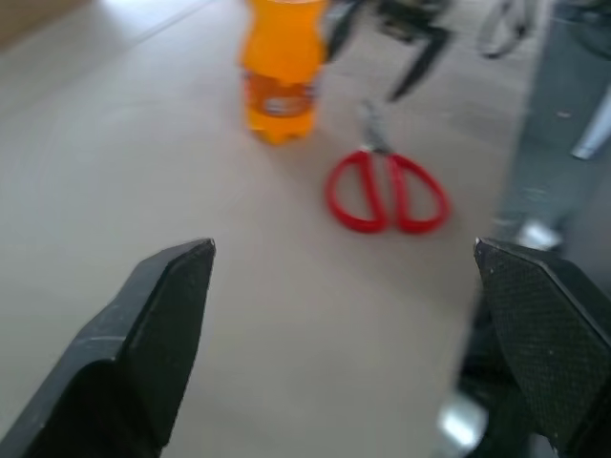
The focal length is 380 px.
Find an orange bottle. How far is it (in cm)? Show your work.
Position in the image: (284, 50)
Opposite edges: (243, 72), (319, 72)
Apparent span = 319 − 243 = 76 px
Real span ≈ 5.3 cm
Distance from the camera = focal length × real span / apparent span = 380 × 5.3 / 76 = 26.5 cm
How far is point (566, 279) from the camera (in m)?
0.070
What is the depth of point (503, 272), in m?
0.089
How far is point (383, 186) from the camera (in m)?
0.290
